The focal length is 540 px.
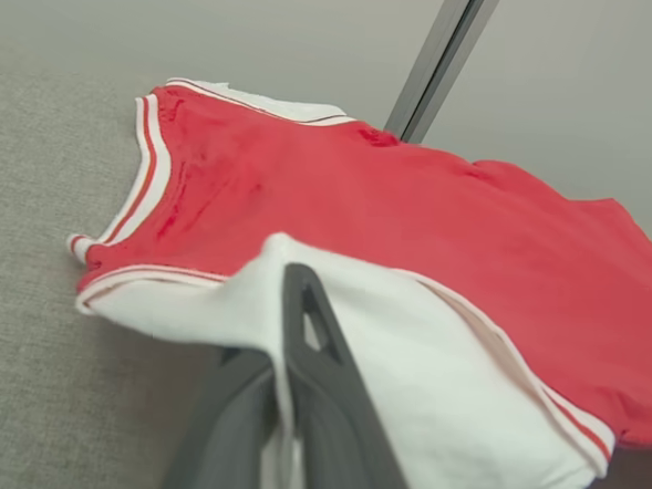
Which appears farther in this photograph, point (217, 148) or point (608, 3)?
point (608, 3)

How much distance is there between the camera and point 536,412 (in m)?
0.154

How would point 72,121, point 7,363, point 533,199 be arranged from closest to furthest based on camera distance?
point 7,363 → point 72,121 → point 533,199

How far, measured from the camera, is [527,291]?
30.6cm

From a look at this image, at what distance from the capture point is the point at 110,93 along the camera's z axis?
361mm

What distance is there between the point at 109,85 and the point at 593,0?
629 mm

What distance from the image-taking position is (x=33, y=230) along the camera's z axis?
0.740 ft

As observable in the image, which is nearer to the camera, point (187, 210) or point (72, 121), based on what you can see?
point (187, 210)

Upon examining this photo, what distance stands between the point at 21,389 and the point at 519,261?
0.270 m

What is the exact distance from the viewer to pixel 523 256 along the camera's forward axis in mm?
336

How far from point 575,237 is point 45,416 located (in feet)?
1.102

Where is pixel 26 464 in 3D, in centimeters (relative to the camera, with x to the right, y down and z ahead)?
(-8.9, 6.5, 15.5)

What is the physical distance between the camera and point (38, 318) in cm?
19.2

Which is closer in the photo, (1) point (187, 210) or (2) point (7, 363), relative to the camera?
(2) point (7, 363)

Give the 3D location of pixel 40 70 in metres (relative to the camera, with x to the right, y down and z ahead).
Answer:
(-0.194, -0.119, 0.356)

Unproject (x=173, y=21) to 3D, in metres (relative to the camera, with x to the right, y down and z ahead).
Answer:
(-0.195, -0.288, 0.685)

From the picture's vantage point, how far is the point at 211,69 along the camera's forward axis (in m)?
0.720

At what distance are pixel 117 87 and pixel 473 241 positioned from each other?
0.261 meters

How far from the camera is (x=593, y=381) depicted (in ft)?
0.817

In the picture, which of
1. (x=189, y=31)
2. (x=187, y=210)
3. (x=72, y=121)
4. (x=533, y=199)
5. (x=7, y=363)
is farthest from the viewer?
(x=189, y=31)

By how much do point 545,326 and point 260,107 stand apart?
23.4cm

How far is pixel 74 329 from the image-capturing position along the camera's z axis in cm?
19.4

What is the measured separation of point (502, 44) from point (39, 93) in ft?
1.989
